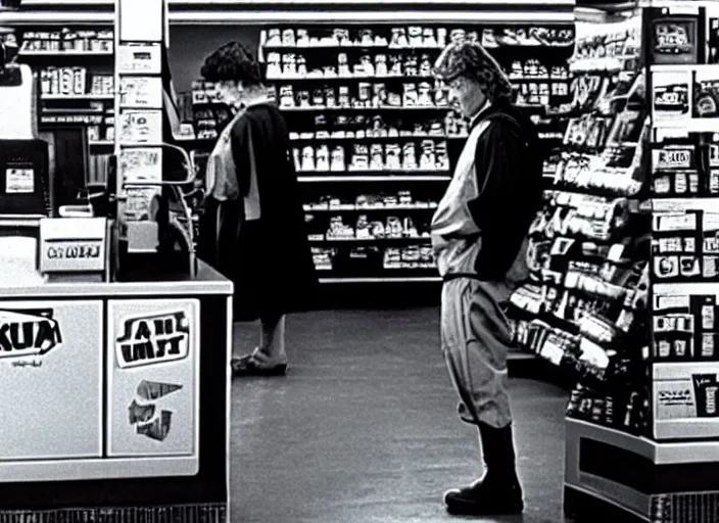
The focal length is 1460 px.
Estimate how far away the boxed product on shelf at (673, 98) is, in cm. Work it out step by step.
Edge pixels: (671, 70), (671, 120)
Actual size: about 16.7 cm
Size in pixels = 120 - 70 = 50 px
Depth = focal length * actual size / size in pixels = 1460 * 16.7 / 50 = 487.6 cm
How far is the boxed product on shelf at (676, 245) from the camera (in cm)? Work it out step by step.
Edge pixels: (672, 211), (672, 279)
Actual size: about 23.3 cm
Size in pixels = 279 - 211 = 68 px
Depth = focal length * actual size / size in pixels = 1460 * 23.3 / 68 = 500.3 cm
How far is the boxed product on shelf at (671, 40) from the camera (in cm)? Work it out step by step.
Edge pixels: (650, 40), (698, 40)
Actual size: about 16.5 cm
Size in pixels = 698 - 650 = 48 px
Depth = focal length * actual size / size in pixels = 1460 * 16.5 / 48 = 501.9 cm
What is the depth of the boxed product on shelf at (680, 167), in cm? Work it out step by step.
Edge pixels: (651, 171), (703, 171)
Actual size: about 17.7 cm
Size in pixels = 703 - 651 = 52 px
Depth = focal length * actual size / size in pixels = 1460 * 17.7 / 52 = 497.0 cm
